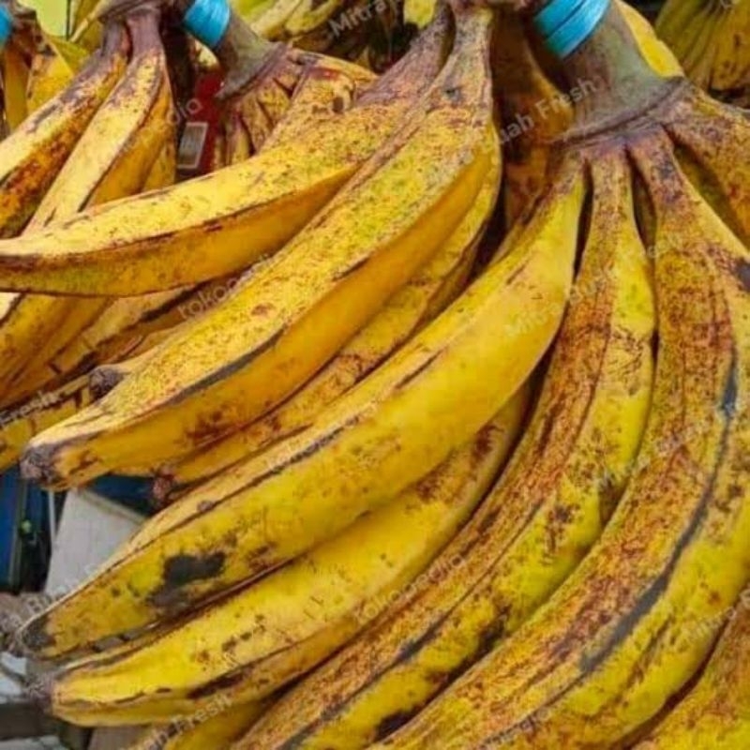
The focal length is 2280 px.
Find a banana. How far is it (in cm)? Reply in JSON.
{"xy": [343, 445], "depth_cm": 85.7}
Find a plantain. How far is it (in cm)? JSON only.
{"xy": [291, 603], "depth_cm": 88.8}
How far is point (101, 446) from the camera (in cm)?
84.4
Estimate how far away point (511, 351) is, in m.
0.890
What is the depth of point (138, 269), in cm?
89.7
